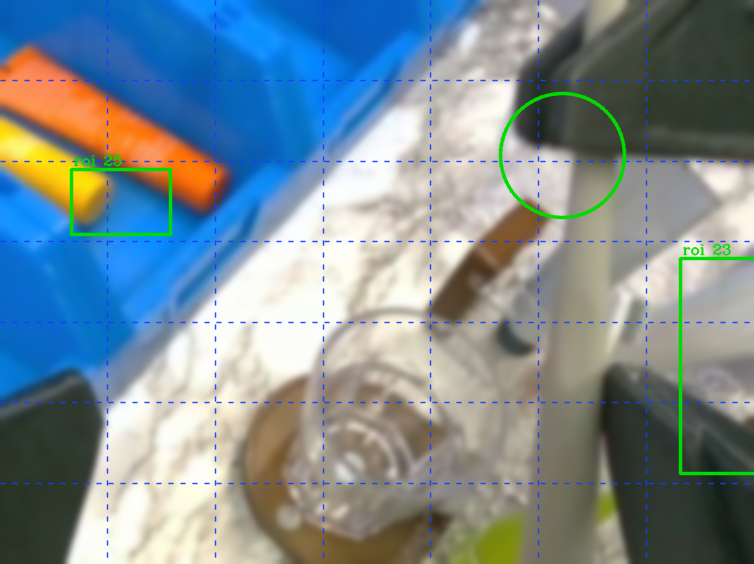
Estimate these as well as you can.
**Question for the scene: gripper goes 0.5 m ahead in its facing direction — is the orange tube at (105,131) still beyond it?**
nope

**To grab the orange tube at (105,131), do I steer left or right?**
left

